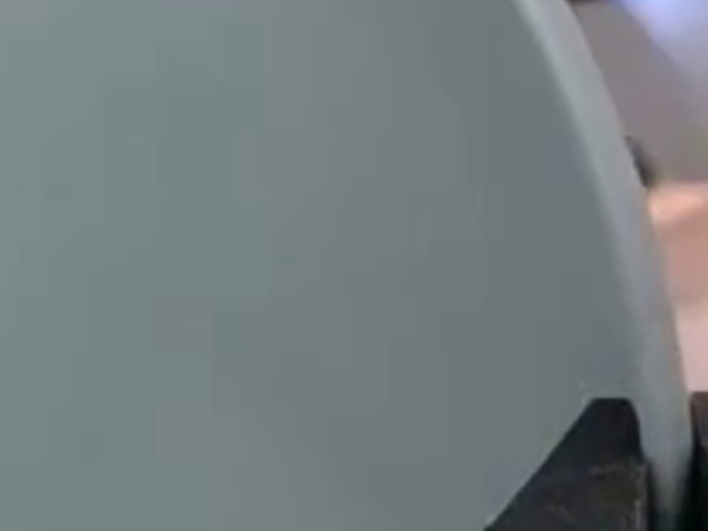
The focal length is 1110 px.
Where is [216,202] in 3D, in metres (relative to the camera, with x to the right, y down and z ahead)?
(-0.017, -0.008, 0.147)

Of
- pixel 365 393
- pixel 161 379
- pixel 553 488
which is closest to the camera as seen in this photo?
pixel 553 488

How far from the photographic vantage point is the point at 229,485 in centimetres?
15.4

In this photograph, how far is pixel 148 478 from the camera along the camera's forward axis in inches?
6.44

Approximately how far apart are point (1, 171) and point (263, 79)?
5.2 centimetres

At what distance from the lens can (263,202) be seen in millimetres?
142

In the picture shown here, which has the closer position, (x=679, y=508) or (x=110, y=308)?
(x=679, y=508)

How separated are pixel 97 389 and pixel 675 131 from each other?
73.83 inches

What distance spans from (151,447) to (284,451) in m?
0.02

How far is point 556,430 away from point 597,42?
222.7 centimetres

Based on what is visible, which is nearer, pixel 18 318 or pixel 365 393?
pixel 365 393

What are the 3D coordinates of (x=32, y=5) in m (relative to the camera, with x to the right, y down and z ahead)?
(-0.043, -0.036, 0.160)

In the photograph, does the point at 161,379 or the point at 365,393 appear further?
the point at 161,379

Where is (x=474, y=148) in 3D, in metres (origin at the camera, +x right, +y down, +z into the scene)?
(0.013, -0.013, 0.119)

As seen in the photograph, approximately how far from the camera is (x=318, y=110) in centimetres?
13.3

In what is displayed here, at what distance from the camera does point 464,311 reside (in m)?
0.12

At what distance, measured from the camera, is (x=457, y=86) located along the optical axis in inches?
4.66

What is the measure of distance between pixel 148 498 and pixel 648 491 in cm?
9.7

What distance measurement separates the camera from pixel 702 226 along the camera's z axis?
0.34 m

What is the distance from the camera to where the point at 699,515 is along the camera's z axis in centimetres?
8.5

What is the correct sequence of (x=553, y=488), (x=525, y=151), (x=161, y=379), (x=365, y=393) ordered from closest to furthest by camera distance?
(x=553, y=488), (x=525, y=151), (x=365, y=393), (x=161, y=379)

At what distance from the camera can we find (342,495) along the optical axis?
0.14 m
